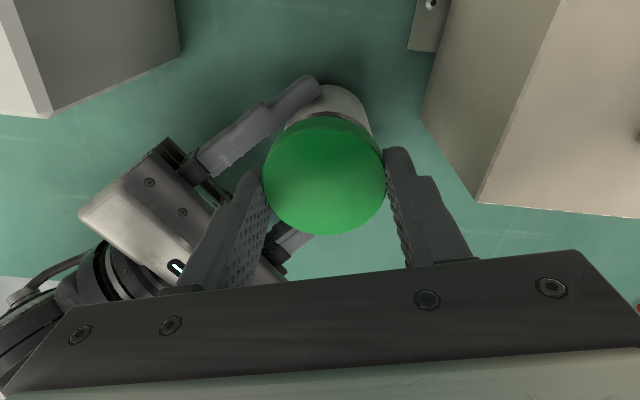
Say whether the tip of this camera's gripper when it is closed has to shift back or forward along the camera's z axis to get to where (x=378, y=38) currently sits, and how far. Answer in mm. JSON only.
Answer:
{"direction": "forward", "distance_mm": 32}

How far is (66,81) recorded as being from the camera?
10.8 cm

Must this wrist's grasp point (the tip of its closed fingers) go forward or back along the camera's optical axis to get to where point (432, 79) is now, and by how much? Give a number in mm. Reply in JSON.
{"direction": "forward", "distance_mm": 37}

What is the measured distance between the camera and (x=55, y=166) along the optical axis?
0.239 meters

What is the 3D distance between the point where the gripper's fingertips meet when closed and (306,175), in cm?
1.6

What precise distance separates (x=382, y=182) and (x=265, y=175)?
51 millimetres

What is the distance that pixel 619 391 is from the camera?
0.131 feet

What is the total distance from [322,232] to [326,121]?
5.4 cm

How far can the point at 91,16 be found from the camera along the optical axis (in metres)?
0.116

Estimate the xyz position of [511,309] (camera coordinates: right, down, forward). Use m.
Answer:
(0.032, 0.018, 0.053)

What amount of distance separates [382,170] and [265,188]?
5.2 cm

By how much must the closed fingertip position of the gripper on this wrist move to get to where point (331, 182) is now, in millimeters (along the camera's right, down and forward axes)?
(2, 3, -13)

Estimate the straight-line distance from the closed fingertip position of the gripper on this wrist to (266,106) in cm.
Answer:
5.0

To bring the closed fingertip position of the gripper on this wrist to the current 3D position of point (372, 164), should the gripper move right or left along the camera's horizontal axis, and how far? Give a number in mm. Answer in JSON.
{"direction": "right", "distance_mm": 19}

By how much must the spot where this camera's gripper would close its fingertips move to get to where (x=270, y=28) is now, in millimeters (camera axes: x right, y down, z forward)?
(-31, -88, 31)

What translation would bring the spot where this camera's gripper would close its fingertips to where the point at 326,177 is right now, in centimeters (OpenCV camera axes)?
(0.0, 0.1, -1.4)

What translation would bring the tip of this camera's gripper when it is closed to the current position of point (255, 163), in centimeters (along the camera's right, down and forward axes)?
(-4.9, -1.6, 7.9)

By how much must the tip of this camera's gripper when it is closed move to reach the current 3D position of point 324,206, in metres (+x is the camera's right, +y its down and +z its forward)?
(0.000, 0.014, -0.005)

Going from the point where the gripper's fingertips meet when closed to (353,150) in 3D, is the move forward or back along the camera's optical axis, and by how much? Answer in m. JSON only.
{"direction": "back", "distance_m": 0.021}

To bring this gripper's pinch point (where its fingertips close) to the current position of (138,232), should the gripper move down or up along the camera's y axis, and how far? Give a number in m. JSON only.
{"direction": "down", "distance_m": 0.027}
